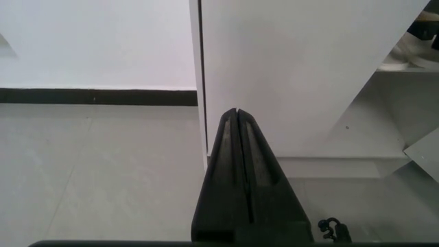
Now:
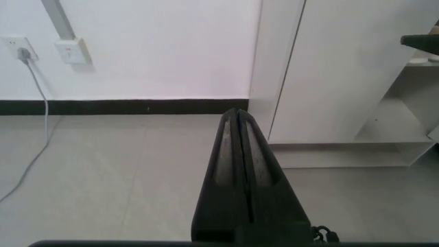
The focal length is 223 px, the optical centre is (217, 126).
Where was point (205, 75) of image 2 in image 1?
[146, 62]
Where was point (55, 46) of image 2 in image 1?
out of view
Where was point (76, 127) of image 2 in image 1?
[9, 118]
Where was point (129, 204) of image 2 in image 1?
[52, 213]
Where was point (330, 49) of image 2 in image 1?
[252, 51]
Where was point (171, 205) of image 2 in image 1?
[98, 215]
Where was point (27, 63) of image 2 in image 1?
out of view
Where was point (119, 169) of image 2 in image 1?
[48, 170]
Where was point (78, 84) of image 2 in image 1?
[0, 70]
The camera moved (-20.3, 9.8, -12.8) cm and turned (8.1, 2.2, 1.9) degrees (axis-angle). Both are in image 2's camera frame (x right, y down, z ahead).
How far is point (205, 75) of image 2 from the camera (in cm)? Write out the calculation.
In image 1: (146, 62)
Lens distortion: small
Without the rotation = (146, 62) rotated by (-8.1, -2.2, -1.9) degrees = (137, 97)
Parallax in x = 137 - 205 = -68 px
Pixels from centre = 137 - 217 = -80 px
Depth = (focal length * move right - pixels from centre * move ahead) / parallax = (223 * (-20.3) - (-80) * (-12.8)) / (-68) = (-4526.9 - 1024) / (-68) = -5550.9 / (-68) = 81.6 cm
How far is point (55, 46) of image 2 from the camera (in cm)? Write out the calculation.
In image 1: out of view, so can't triangulate
Depth by eye: about 68.6 cm
